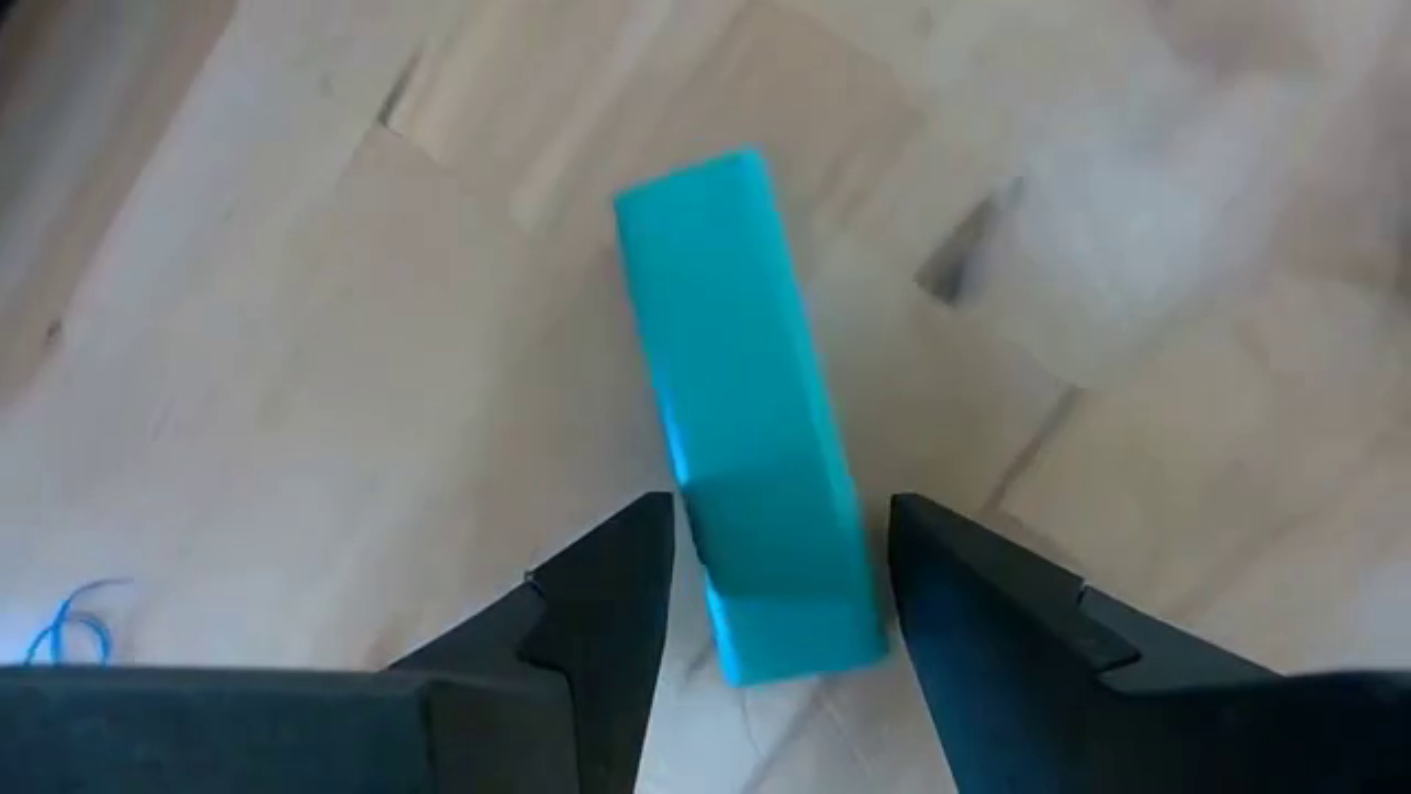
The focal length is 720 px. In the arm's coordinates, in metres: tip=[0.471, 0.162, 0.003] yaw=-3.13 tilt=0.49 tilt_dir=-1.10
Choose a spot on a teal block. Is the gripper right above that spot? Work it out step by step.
Teal block: pixel (739, 398)
Where the gripper would land: (776, 528)
Error right in the picture ≈ -0.003 m
Error up in the picture ≈ 0.019 m
Picture right, in the arm's axes = (cos(yaw), sin(yaw)) = (cos(-3.13), sin(-3.13)) = (-1.000, -0.012)
Picture up, in the arm's axes = (-sin(yaw), cos(yaw)) = (0.012, -1.000)
Move = error right × picture right + error up × picture up = -0.003 × (-1.000, -0.012) + 0.019 × (0.012, -1.000) = (0.003, -0.019) m
New position = tip + move = (0.471, 0.162) + (0.003, -0.019) = (0.474, 0.143) m
Length of the move = √(0.003² + (-0.019)²) = 0.019 m
Lined up (within 0.02 m)? 0.019 < 0.02, so yes
